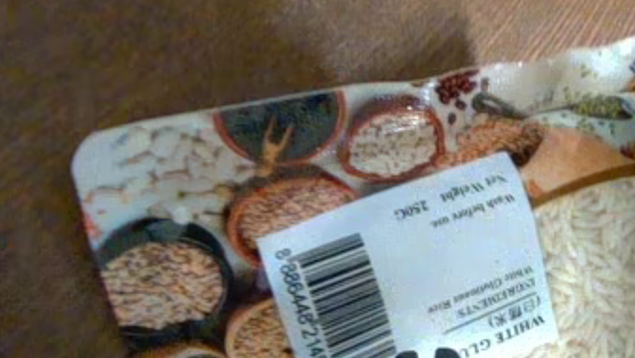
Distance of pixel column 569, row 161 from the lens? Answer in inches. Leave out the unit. 4.8
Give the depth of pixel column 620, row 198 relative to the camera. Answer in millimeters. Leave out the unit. 121
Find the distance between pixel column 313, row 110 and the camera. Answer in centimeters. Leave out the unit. 12.3
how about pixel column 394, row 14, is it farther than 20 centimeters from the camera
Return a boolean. False
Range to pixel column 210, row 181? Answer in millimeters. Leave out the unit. 115
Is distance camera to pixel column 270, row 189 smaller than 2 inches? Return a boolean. False
